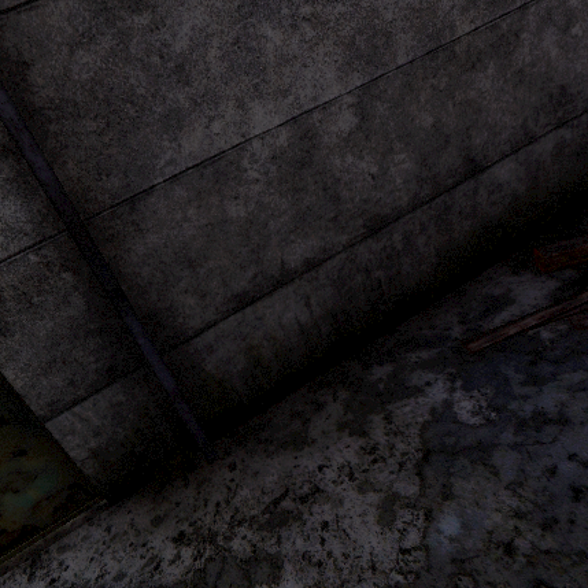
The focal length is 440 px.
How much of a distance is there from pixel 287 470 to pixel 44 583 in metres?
2.34

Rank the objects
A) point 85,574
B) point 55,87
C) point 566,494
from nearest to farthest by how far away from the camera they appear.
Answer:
1. point 55,87
2. point 566,494
3. point 85,574

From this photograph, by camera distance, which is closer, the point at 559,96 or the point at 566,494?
the point at 566,494

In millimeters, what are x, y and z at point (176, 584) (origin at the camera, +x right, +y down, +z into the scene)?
(-910, 2230, 3163)

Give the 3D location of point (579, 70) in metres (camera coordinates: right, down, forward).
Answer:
(2.99, -2.37, 5.29)

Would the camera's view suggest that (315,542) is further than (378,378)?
No

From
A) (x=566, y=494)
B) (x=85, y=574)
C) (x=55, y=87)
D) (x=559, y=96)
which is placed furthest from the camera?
(x=559, y=96)

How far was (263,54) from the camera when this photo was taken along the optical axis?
3.51 meters

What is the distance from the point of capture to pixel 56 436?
351cm

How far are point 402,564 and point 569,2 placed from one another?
5442 millimetres

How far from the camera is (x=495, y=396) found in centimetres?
392

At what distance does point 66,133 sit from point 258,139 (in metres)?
1.49

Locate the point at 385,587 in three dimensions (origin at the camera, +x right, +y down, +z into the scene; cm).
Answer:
(57, 189, 283)

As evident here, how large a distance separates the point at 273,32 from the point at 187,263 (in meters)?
1.92

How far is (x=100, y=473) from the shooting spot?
3816 millimetres

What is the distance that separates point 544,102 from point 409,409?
363cm

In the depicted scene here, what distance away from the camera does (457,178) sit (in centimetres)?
490

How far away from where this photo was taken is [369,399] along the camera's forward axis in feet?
14.0

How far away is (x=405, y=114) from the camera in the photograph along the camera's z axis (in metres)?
4.34

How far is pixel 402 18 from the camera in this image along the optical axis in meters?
4.03

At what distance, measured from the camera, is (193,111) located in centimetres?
336

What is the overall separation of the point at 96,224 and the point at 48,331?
3.07 feet

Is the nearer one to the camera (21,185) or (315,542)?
(21,185)
